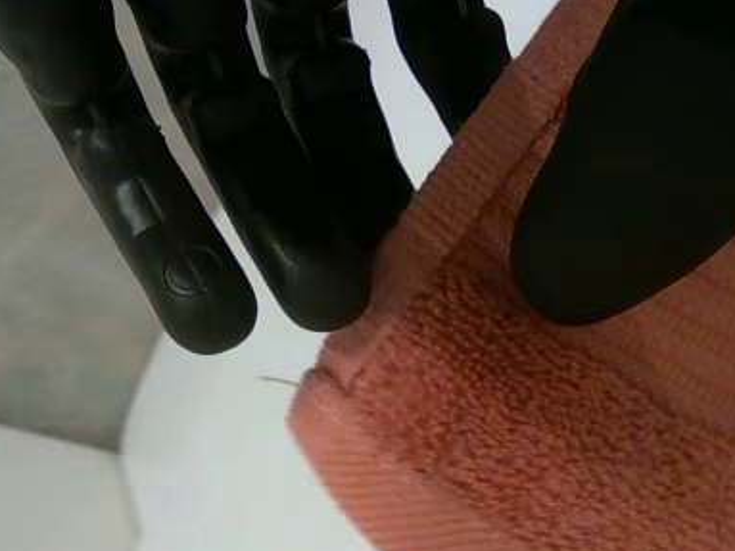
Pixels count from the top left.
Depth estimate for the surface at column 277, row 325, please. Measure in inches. Roughly 17.4 in
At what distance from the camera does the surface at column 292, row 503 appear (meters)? Roughly 0.349 m
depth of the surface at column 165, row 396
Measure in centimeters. Roughly 57.8 cm
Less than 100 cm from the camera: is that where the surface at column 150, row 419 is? Yes
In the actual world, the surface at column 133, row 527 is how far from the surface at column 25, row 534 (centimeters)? Roughly 7.5 cm
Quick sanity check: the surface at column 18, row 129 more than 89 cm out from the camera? No
